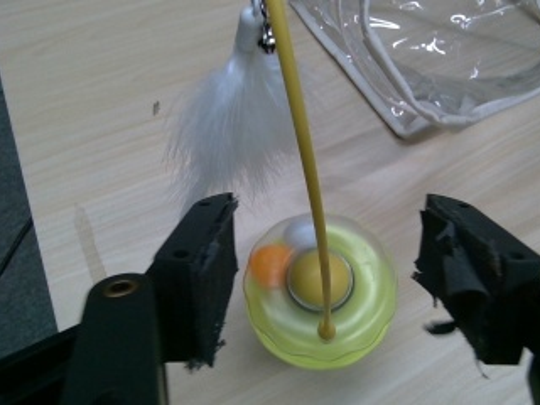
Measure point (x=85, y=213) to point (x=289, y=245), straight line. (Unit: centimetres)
16.1cm
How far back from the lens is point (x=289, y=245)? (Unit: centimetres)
21.0cm
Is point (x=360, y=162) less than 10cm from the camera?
no
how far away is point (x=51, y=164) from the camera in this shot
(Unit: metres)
0.295m
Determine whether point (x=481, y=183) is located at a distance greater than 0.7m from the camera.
no
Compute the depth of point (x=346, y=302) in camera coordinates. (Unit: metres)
0.192m
